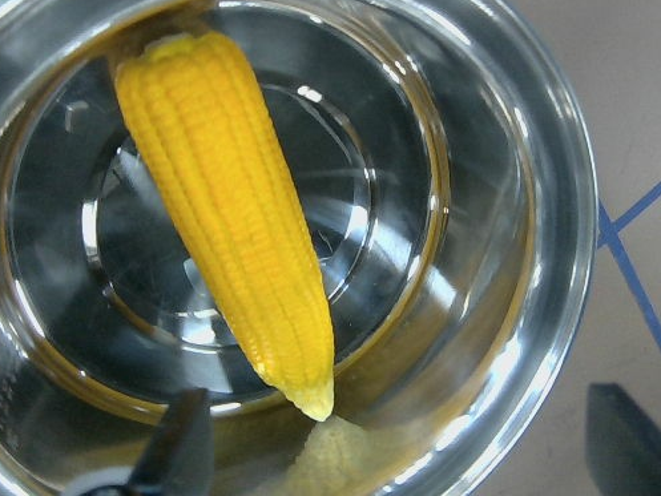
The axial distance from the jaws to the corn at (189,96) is 0.054 meters.
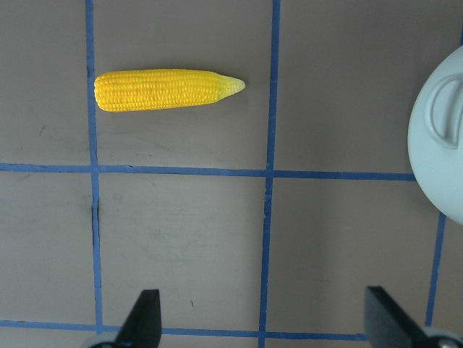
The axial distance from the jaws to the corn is 0.253 meters.
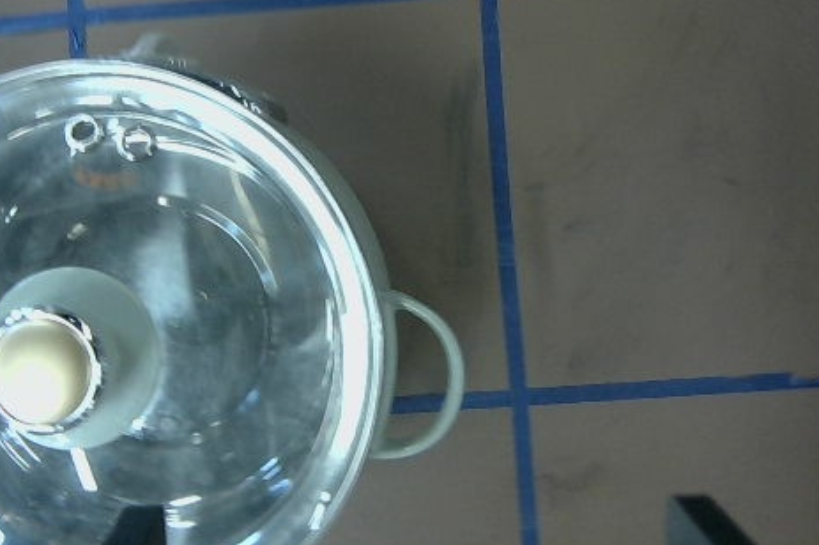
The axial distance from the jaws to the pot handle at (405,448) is 0.297 meters.
